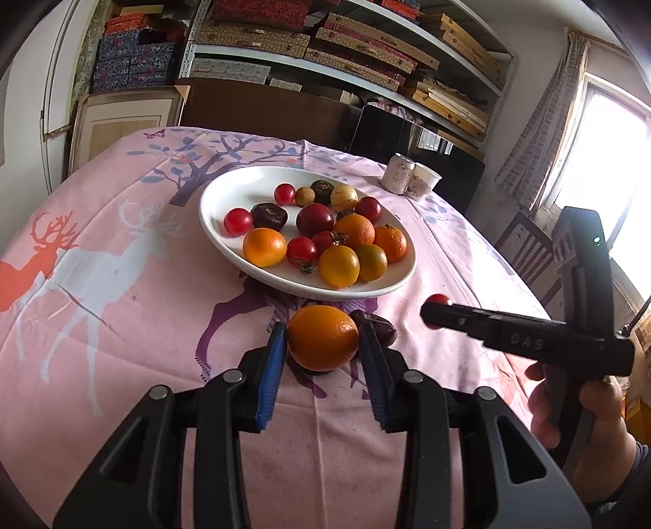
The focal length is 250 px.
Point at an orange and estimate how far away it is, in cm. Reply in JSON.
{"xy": [322, 335], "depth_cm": 11.2}
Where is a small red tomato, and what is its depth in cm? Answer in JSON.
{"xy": [238, 221], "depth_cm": 23.4}
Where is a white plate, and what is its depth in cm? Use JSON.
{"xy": [245, 188], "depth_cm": 30.8}
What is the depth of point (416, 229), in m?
0.43
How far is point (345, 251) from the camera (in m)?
0.22
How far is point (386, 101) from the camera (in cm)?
117.1
